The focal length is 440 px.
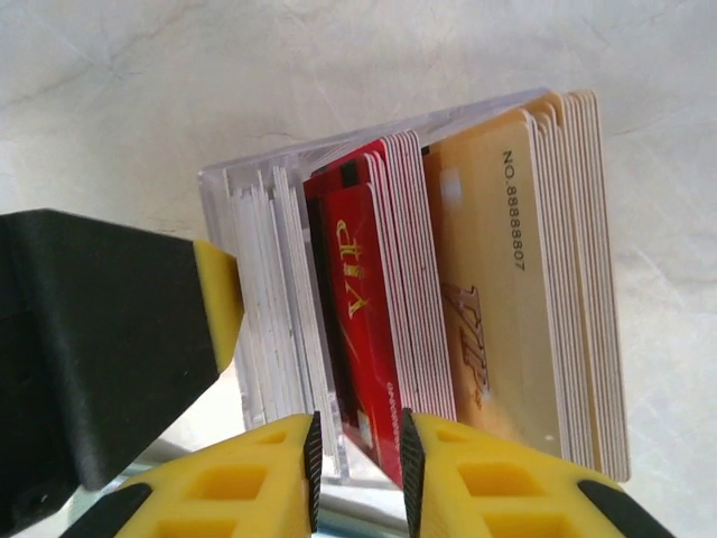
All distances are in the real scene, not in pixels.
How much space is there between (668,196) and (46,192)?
25.4 centimetres

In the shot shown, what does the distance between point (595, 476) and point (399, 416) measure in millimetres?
53

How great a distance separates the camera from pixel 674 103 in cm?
14.9

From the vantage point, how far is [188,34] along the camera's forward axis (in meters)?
0.18

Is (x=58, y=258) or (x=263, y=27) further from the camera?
(x=263, y=27)

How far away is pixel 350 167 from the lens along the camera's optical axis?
0.381ft

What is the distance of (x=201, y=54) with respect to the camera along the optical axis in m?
0.18

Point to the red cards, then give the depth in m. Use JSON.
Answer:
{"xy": [370, 314], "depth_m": 0.115}

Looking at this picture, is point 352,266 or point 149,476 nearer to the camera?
point 149,476

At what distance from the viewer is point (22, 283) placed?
0.08 metres

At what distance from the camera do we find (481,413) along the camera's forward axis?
0.11 metres

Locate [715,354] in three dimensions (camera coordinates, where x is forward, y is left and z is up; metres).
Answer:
(0.158, -0.131, -0.030)

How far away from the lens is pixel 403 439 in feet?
0.29

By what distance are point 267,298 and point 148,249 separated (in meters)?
0.04

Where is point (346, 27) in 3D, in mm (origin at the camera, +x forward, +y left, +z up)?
(165, 2, 92)

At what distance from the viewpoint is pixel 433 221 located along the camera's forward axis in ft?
0.39

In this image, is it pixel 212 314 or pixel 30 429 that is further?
pixel 212 314

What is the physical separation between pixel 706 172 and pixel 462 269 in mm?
109
